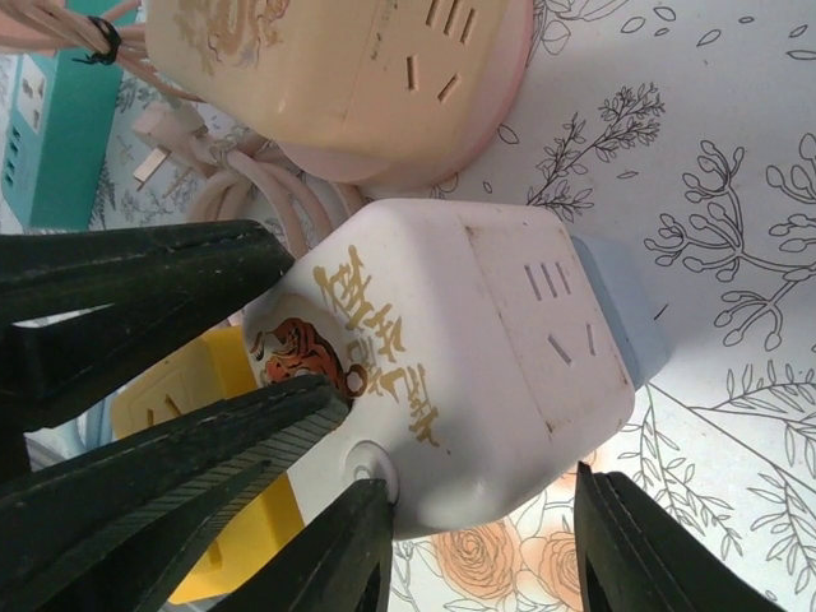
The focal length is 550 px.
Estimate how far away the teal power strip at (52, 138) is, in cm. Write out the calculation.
Actual span ~ 5.7 cm
Opposite edges: (8, 130), (104, 149)
Apparent span = sqrt((104 - 8)**2 + (149 - 130)**2) = 98 px
Distance = focal length * actual span / apparent span = 550 * 5.7 / 98 = 32.0 cm
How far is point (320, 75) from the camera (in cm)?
10.3
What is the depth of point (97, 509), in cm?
7.0
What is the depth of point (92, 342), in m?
0.111
